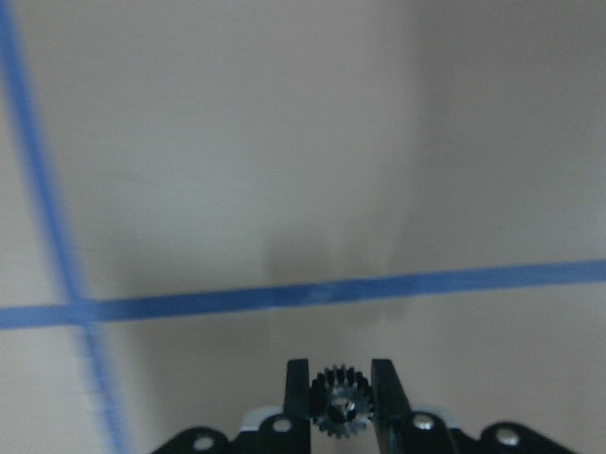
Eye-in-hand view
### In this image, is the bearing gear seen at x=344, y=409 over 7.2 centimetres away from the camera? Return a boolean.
true

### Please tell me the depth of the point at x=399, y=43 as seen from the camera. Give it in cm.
It's roughly 16.9 centimetres from the lens.

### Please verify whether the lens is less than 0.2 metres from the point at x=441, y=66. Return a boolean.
true

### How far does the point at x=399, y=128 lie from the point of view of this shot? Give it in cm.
Roughly 17.5 centimetres from the viewpoint.

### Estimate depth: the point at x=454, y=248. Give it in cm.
Somewhere near 18.5 centimetres.

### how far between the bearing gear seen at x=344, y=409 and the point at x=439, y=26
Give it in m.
About 0.144 metres, straight-line.

